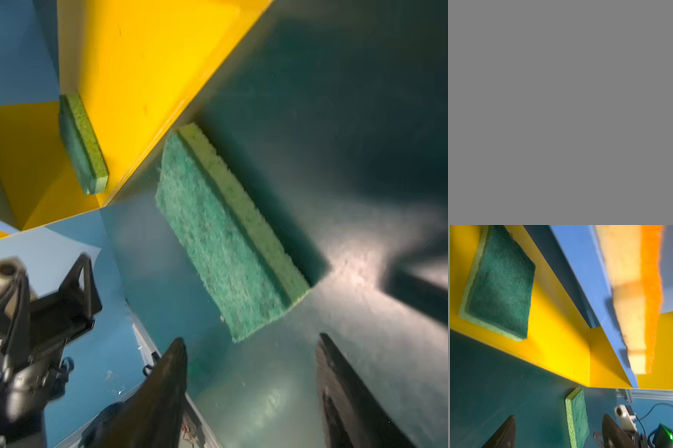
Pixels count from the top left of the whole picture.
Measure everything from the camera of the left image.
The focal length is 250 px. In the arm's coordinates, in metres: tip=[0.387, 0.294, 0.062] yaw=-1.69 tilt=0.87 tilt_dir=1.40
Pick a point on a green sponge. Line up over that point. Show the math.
Green sponge: pixel (226, 232)
Where the gripper would land: (305, 297)
Error right in the picture: about -0.045 m
Error up in the picture: about 0.017 m
Picture right, in the arm's axes = (cos(yaw), sin(yaw)) = (cos(-1.69), sin(-1.69)) = (-0.119, -0.993)
Picture up, in the arm's axes = (-sin(yaw), cos(yaw)) = (0.993, -0.119)
Move = error right * picture right + error up * picture up = -0.045 * (-0.119, -0.993) + 0.017 * (0.993, -0.119) = (0.022, 0.043) m
New position = tip + move = (0.387, 0.294) + (0.022, 0.043) = (0.409, 0.337) m
Distance to move = sqrt(0.022^2 + 0.043^2) = 0.048 m
Lined up before moving (within 0.02 m)? 0.048 >= 0.02, so no
